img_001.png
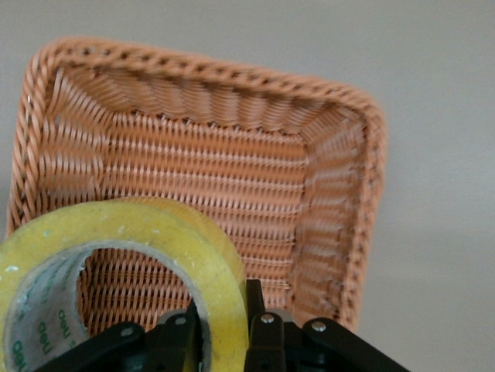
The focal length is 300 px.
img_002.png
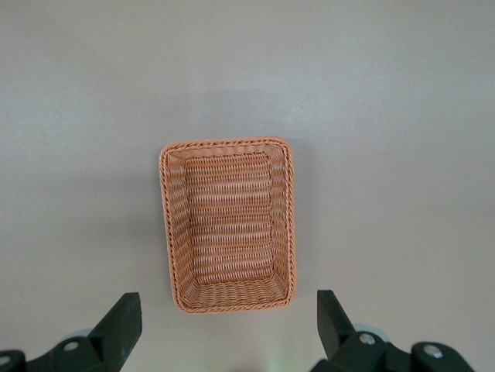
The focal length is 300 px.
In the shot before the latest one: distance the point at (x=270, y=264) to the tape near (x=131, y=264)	11.9 cm.
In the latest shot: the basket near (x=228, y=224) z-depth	62.5 cm.
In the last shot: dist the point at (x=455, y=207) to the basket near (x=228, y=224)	48.3 cm.
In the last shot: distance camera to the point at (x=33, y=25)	55.6 cm.
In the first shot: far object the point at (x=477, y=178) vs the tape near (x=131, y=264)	The point at (x=477, y=178).
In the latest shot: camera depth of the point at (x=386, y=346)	10.1 cm.
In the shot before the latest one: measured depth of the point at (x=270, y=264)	26.8 cm.
